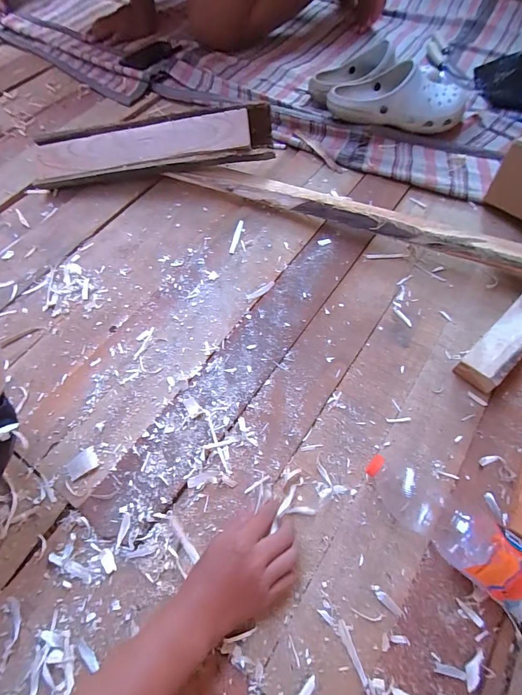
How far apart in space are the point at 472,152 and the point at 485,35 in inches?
18.87

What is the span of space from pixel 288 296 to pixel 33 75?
84.6 cm

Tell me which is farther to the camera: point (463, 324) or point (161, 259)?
point (161, 259)

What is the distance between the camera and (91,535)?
1.311ft

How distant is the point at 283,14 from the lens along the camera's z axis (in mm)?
843

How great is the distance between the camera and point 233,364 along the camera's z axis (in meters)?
0.49

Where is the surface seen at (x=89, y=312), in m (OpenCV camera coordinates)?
(-0.269, -0.054, 0.532)

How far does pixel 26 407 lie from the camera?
466 millimetres

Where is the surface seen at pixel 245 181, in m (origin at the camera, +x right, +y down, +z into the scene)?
(-0.028, -0.303, 0.617)

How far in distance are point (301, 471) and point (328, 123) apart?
68.8cm

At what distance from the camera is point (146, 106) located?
770 mm

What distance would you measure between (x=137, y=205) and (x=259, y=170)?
9.86 inches

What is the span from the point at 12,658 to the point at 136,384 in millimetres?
309

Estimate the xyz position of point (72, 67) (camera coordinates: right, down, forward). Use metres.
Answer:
(-0.457, -0.679, 0.819)

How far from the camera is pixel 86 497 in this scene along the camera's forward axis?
0.41m

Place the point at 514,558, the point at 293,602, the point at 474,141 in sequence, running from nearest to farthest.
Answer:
the point at 514,558 → the point at 293,602 → the point at 474,141

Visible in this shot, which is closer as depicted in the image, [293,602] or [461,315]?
[293,602]

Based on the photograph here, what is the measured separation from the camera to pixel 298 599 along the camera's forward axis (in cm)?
36.9

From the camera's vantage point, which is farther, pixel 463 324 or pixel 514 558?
pixel 463 324

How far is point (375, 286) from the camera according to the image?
1.811 ft

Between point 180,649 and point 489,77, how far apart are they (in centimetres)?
115.1

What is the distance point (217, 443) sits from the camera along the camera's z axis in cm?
44.2

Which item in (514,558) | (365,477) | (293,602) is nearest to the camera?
(514,558)
